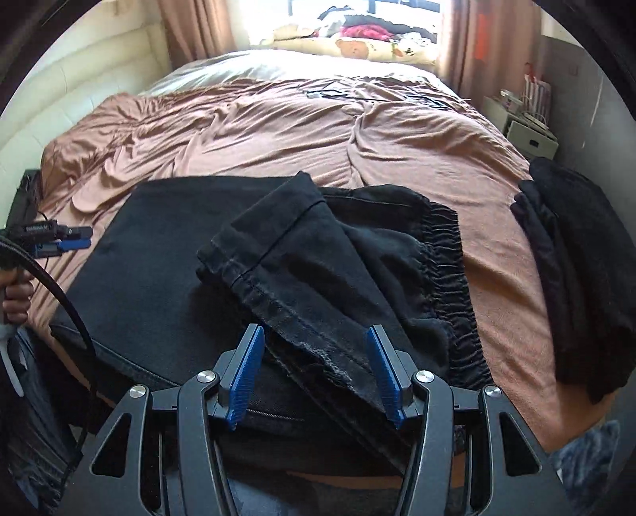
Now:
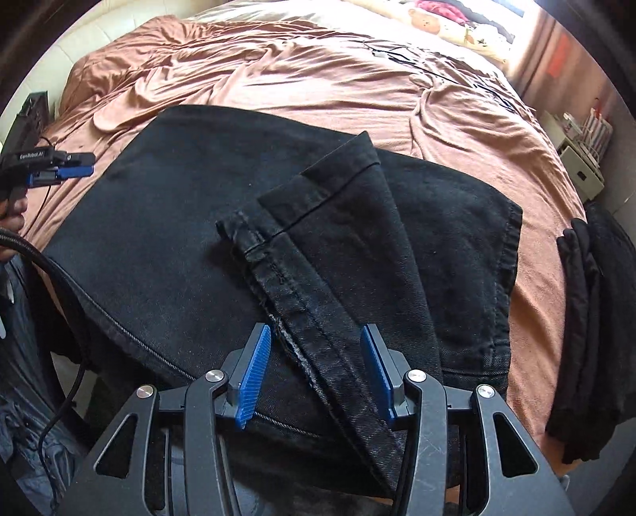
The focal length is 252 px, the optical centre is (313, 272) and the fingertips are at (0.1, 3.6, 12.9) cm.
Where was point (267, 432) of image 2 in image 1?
[261, 426]
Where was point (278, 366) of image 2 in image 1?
[266, 372]
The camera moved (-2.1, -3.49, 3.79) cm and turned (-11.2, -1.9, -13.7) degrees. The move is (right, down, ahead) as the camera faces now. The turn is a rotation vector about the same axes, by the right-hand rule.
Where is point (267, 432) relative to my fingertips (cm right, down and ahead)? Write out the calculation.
Match in image 1: (261, 426)
Lens distortion: too large to triangulate
Estimated depth ≈ 12.1 cm
Right of the camera ≈ -2.7 cm
Down from the camera ≈ 9.2 cm
From the fingertips = (right, down, depth) - fingertips = (-2.7, 9.2, 12.1) - (0.1, 3.6, 12.9) = (-2.8, 5.6, -0.8) cm
Would the fingertips close on that exact spot? no
